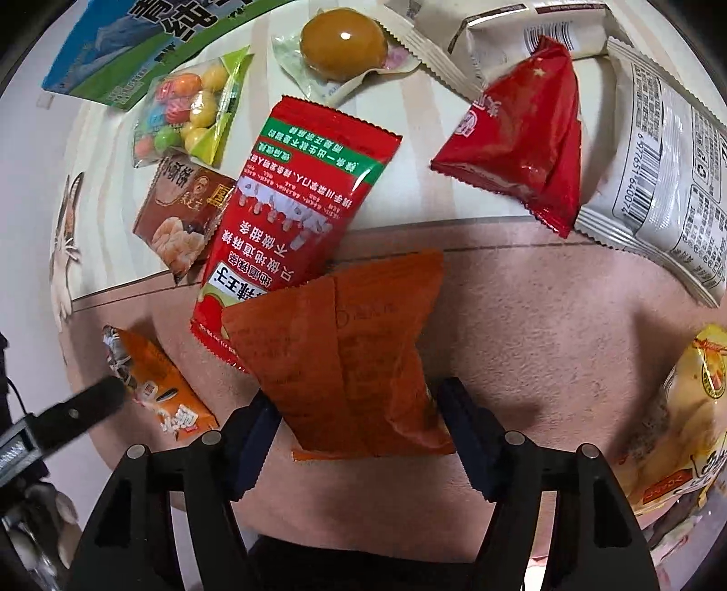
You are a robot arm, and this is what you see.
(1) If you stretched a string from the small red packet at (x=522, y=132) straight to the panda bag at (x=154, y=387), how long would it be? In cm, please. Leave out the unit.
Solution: 24.6
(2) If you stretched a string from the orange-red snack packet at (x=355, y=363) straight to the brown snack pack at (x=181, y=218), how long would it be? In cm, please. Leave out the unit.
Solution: 13.7
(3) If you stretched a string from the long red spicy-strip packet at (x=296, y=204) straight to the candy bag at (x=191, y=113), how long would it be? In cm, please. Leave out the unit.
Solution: 10.2
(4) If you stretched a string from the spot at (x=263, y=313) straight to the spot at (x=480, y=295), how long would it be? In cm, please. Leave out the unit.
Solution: 8.6
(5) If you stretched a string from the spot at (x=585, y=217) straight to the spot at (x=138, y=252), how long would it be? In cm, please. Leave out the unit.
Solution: 27.8
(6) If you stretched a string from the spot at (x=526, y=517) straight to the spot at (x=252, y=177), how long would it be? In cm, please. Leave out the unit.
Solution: 15.7
